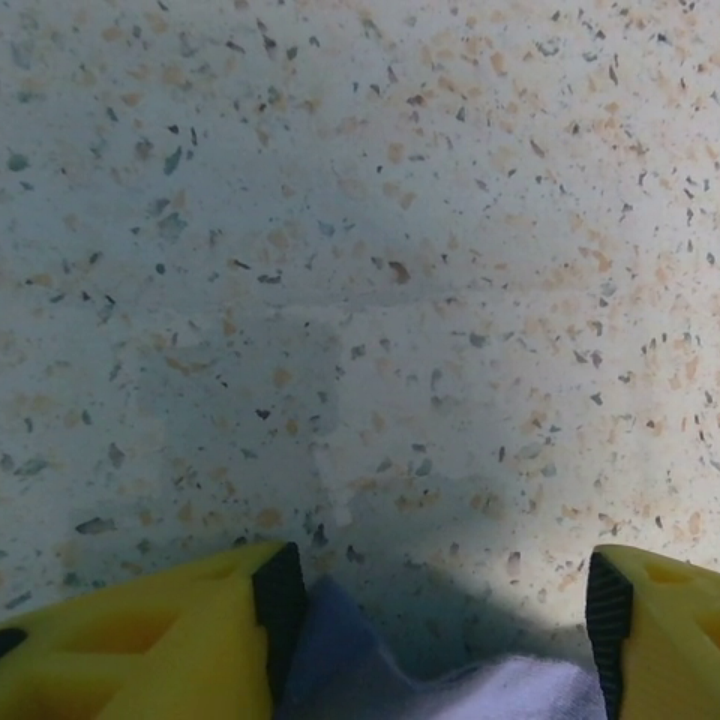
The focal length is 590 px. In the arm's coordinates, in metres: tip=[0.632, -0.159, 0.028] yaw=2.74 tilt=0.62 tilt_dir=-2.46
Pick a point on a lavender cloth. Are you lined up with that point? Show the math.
Lavender cloth: pixel (345, 674)
Going straight down, the gripper lands at: (423, 559)
Error right in the picture ≈ -0.014 m
Error up in the picture ≈ -0.017 m
Picture right, in the arm's axes = (cos(yaw), sin(yaw)) = (cos(2.74), sin(2.74)) = (-0.920, 0.391)
Picture up, in the arm's axes = (-sin(yaw), cos(yaw)) = (-0.391, -0.920)
Move = error right * picture right + error up * picture up = -0.014 * (-0.920, 0.391) + (-0.017) * (-0.391, -0.920) = (0.020, 0.010) m
Goal = tip + move = (0.632, -0.159) + (0.020, 0.010) = (0.652, -0.149) m
Length of the move = sqrt(0.020^2 + 0.010^2) = 0.022 m
Lined up (within 0.02 m)? 0.022 >= 0.02, so no
